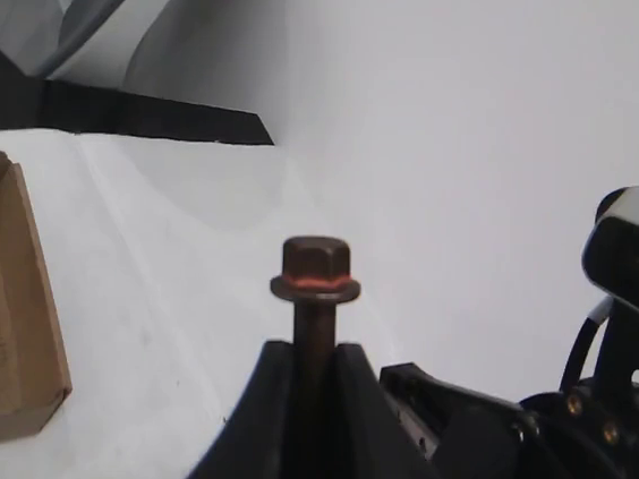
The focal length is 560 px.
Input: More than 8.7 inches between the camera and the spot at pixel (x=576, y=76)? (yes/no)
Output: Yes.
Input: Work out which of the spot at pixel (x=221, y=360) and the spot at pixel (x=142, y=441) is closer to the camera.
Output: spot at pixel (x=142, y=441)
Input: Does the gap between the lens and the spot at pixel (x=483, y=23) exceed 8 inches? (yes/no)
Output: Yes.
